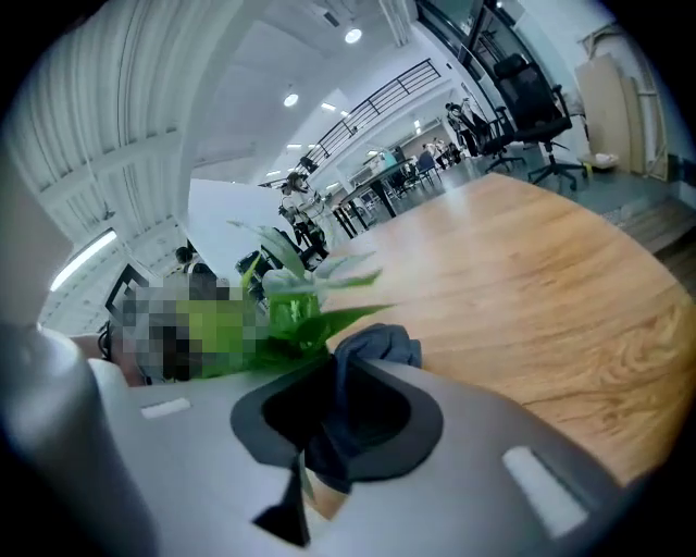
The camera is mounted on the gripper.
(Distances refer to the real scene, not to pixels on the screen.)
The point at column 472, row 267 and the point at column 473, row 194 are 45 cm apart.
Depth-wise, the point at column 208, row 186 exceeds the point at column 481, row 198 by 254 cm.
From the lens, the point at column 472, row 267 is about 25 cm away.
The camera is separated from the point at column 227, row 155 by 499 cm.
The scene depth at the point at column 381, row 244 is 65 cm.
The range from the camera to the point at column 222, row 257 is 266 cm.
